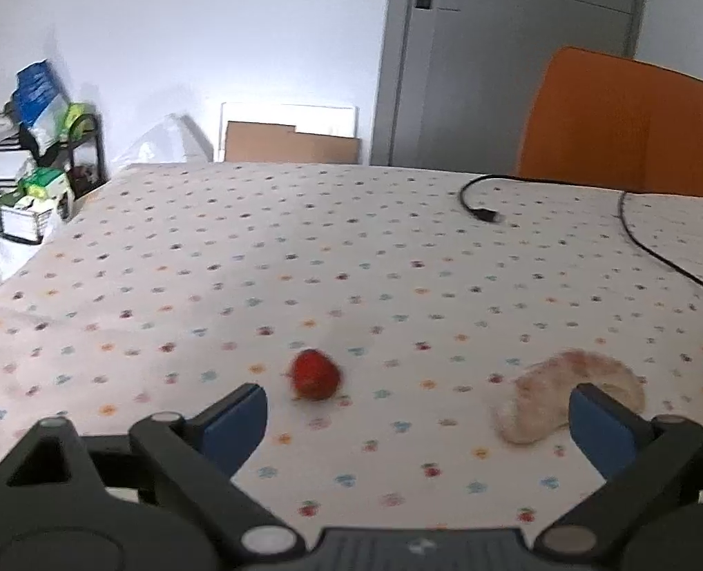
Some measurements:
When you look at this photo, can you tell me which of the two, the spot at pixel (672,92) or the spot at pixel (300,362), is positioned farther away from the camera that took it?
The spot at pixel (672,92).
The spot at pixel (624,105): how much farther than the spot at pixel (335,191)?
Approximately 21.2 centimetres.
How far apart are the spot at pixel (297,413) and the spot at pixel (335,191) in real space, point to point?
Approximately 27.2 centimetres.
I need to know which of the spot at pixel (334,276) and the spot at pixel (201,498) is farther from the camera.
The spot at pixel (334,276).
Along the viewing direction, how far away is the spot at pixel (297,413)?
Approximately 23.8 centimetres.
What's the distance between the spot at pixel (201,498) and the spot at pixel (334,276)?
Approximately 27.3 centimetres.
